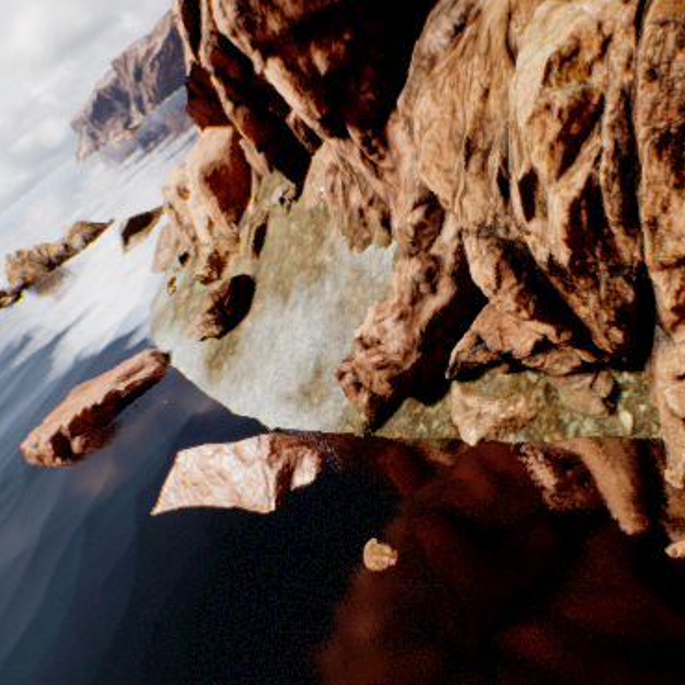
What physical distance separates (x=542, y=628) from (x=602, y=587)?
2.28 ft

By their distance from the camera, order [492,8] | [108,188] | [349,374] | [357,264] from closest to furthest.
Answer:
[492,8]
[349,374]
[357,264]
[108,188]

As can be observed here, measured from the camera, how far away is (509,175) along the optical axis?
18.0 feet

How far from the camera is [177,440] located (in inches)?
521

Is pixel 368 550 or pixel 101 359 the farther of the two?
pixel 101 359

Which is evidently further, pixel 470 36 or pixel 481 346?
pixel 481 346

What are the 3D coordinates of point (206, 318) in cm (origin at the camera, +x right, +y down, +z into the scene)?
(-310, -49, 1443)

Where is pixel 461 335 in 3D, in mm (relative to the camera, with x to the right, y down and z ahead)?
(1670, -76, 8138)

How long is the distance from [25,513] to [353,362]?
11.4 m

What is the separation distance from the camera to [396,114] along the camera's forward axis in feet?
25.5

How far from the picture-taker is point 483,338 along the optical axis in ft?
24.2

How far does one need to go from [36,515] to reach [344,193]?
35.9 feet

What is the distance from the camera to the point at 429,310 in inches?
308

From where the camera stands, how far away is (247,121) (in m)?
12.5

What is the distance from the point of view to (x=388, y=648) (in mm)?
6220

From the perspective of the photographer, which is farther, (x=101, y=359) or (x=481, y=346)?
(x=101, y=359)

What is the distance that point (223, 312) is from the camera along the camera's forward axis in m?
14.0

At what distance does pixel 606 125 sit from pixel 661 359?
6.59ft

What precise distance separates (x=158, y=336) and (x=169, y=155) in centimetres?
4660

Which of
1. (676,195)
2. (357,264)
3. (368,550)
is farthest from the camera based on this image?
(357,264)

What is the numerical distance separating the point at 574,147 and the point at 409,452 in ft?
16.1

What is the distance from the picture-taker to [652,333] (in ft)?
17.2

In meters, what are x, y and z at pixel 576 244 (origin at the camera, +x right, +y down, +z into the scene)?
(1.96, -0.80, 4.86)
